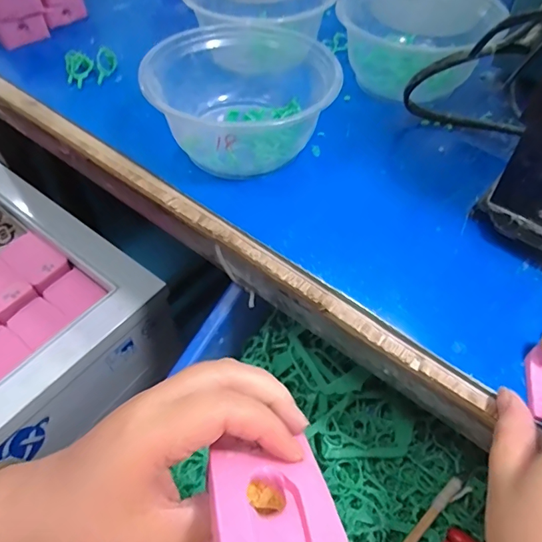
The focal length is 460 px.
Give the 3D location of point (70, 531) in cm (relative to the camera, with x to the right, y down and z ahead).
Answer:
(-7.8, 10.2, 17.9)

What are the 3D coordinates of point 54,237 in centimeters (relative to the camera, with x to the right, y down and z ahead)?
(-24.9, -3.9, 52.8)

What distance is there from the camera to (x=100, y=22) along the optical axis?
49.4 centimetres

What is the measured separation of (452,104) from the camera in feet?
1.295

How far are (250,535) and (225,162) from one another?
0.782ft

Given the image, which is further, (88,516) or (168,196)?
(168,196)

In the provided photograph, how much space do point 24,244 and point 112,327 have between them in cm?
17.2

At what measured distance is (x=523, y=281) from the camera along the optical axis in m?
0.279

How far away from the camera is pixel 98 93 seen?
0.407 meters

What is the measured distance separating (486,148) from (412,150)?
5.5cm

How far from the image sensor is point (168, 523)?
188 mm

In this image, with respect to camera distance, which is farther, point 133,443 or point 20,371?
point 20,371

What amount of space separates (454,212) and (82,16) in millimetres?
436

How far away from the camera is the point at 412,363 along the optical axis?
252 mm

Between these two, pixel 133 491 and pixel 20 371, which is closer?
pixel 133 491

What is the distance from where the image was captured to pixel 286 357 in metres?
0.382

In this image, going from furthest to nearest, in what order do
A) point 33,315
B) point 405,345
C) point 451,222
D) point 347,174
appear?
point 33,315 → point 347,174 → point 451,222 → point 405,345

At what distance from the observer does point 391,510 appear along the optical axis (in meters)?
0.316

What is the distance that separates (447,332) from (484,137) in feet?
0.614

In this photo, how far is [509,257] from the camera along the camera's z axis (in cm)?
29.0

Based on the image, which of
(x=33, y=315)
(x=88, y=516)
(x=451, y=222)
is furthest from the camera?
(x=33, y=315)

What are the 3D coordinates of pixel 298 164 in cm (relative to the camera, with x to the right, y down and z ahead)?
(2.0, -7.9, 34.0)

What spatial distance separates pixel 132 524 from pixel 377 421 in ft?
0.718
